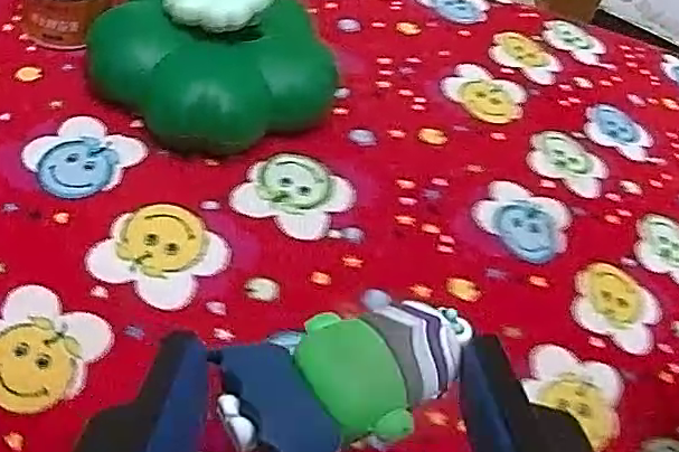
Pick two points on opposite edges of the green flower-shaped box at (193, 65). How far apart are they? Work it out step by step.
Real size ≈ 9.2 cm
Endpoints: (87, 47), (334, 89)
Apparent size = sqrt((334 - 87)^2 + (89 - 47)^2) = 251 px
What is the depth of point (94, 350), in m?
0.172
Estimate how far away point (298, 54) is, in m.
0.254
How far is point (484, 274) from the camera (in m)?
0.228
